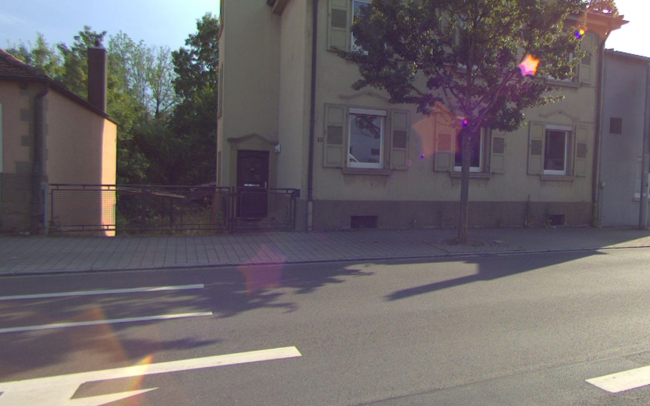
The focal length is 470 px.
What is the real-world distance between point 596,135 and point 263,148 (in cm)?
1102

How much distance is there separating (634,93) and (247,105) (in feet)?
42.7

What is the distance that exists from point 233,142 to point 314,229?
4826 mm

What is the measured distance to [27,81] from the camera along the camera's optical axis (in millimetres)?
10470

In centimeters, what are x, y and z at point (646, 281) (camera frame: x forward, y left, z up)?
(680, -492, -116)

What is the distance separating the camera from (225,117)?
1484 centimetres

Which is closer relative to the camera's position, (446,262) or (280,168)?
(446,262)

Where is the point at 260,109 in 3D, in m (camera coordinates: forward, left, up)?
(15.14, 1.99, 2.85)

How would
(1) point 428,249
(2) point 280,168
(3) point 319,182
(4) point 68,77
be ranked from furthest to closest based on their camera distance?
1. (4) point 68,77
2. (2) point 280,168
3. (3) point 319,182
4. (1) point 428,249

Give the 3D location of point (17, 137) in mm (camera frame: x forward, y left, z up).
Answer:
(10503, 6326, 1324)

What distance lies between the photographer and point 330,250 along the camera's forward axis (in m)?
9.47

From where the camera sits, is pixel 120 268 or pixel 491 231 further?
pixel 491 231

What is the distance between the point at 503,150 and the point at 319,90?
594 cm

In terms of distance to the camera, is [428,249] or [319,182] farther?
[319,182]

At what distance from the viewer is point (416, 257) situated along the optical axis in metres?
8.86

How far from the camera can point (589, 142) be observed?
14.7 meters

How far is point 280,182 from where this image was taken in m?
14.4

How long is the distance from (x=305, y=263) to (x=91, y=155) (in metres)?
11.3

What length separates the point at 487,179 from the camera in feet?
45.1

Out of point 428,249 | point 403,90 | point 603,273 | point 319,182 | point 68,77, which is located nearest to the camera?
point 603,273

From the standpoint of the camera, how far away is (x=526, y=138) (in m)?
13.9

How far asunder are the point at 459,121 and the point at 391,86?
1.78m

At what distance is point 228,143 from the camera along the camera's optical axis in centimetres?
1496
